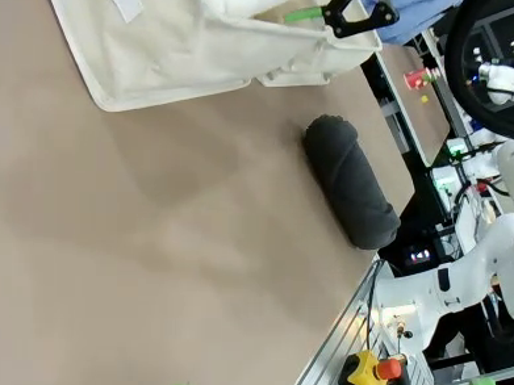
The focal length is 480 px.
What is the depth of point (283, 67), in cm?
62.0
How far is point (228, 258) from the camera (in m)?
0.46
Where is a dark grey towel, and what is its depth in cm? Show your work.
Pixel: (370, 221)
Endpoints: (319, 119), (381, 247)
Size in the image = √((381 − 319)² + (247 − 119)²) = 142 px
Physical size ≈ 21.0 cm
Depth = focal length × physical size ÷ size in the image = 480 × 21.0 ÷ 142 = 71.0 cm
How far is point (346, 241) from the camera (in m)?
0.72
